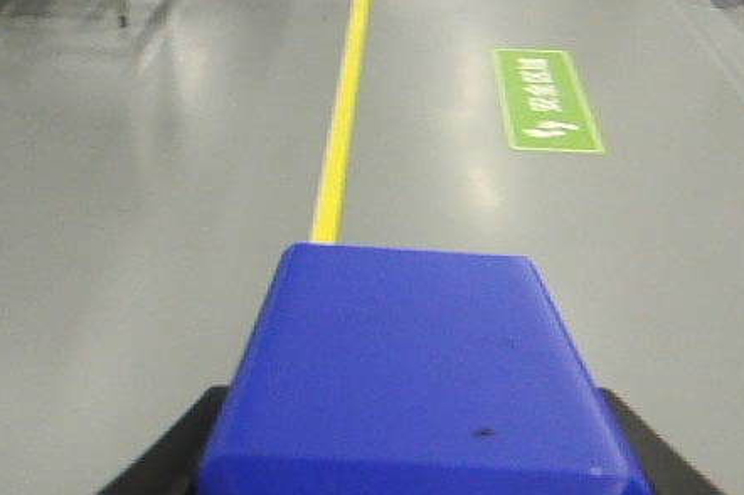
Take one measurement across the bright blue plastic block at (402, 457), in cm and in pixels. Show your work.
Actual size ~ 4.8 cm
Endpoints: (204, 457), (632, 457)
Size in pixels = 632 - 204 = 428 px
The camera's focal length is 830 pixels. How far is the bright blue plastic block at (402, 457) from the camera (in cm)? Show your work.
Distance = focal length * actual size / size in pixels = 830 * 4.8 / 428 = 9.3 cm
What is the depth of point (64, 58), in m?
2.69
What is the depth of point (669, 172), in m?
2.27
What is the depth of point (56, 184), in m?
2.05
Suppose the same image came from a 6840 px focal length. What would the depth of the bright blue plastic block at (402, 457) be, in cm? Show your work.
Distance = focal length * actual size / size in pixels = 6840 * 4.8 / 428 = 76.7 cm
